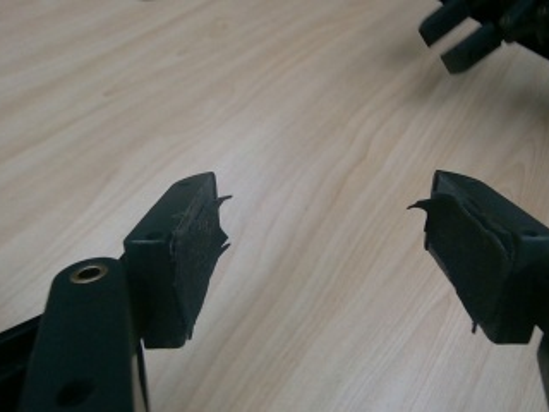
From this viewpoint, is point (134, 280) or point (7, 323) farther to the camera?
point (7, 323)

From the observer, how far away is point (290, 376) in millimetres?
210

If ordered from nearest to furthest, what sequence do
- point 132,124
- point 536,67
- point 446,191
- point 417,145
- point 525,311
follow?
point 525,311 < point 446,191 < point 132,124 < point 417,145 < point 536,67

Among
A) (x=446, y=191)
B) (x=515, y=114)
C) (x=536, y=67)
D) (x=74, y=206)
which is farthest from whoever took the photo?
(x=536, y=67)

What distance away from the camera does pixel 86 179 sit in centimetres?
26.3

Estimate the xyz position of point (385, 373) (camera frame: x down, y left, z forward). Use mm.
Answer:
(99, -65, 215)

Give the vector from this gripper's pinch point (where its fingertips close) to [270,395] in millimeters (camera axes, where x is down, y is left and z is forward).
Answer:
(108, 14, 97)

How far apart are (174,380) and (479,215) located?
0.183m

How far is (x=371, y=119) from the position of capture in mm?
323

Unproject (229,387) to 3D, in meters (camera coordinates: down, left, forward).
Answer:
(0.099, 0.024, 0.204)

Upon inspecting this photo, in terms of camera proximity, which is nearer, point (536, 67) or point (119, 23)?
point (119, 23)

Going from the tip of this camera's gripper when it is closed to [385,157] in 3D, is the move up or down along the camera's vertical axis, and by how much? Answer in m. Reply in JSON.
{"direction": "up", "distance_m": 0.036}

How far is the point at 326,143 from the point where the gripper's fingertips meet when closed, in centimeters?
20.4

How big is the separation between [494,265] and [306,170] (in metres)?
0.216

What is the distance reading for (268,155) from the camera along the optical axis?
28.9 cm

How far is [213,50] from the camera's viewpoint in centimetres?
34.5

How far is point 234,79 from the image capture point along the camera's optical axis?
32.9 centimetres

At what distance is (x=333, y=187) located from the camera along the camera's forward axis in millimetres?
280

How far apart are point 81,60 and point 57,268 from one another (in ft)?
0.607

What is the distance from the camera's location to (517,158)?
31.6 cm

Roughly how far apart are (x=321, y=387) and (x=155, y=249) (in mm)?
171

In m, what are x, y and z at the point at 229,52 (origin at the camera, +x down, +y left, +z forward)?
(-0.142, 0.041, 0.347)

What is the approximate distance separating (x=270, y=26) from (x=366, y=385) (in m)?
0.333

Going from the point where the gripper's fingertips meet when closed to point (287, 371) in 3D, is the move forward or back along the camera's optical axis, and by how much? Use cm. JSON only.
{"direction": "forward", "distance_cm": 10.4}

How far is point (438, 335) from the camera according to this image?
22.9 centimetres

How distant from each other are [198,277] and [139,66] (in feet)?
0.944
